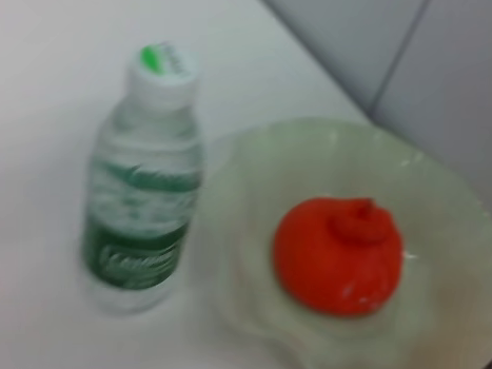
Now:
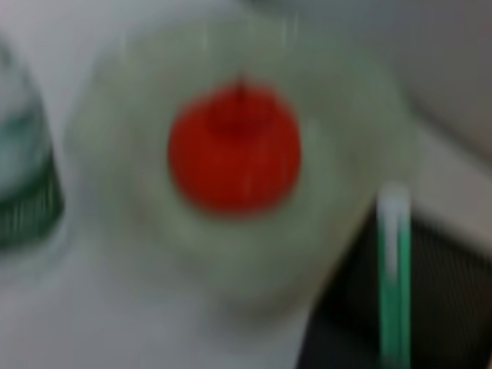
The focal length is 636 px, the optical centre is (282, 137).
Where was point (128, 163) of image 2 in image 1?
[238, 237]
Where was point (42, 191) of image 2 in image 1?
[172, 247]
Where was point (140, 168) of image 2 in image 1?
[247, 243]
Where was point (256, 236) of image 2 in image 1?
[337, 344]
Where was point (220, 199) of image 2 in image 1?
[317, 300]
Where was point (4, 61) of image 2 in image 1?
[190, 131]
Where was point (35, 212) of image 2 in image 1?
[160, 264]
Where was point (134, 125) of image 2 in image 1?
[252, 202]
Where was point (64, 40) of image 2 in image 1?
[203, 100]
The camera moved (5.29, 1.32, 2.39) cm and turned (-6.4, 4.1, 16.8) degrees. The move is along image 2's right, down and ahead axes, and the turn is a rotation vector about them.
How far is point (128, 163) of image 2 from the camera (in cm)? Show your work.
In image 1: (238, 237)
Lens distortion: small
With the camera's turn undone = (238, 237) rotated by (6.4, -4.1, -16.8) degrees = (214, 181)
Shift in x = 214 - 128 = 86 px
Pixels from centre = 214 - 282 = -68 px
Depth = (focal length · move right - pixels from centre · move ahead) / shift = (636 · 5.29 - (-68) · 2.39) / 86 = (3364.44 - (-162.52)) / 86 = 3526.96 / 86 = 41.0 cm
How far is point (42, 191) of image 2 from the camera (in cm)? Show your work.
In image 1: (172, 247)
Lens distortion: small
With the camera's turn undone = (172, 247) rotated by (6.4, -4.1, -16.8) degrees = (154, 210)
Shift in x = 154 - 42 = 112 px
Pixels from centre = 154 - 282 = -128 px
Depth = (focal length · move right - pixels from centre · move ahead) / shift = (636 · 5.29 - (-128) · 2.39) / 112 = (3364.44 - (-305.92)) / 112 = 3670.36 / 112 = 32.8 cm
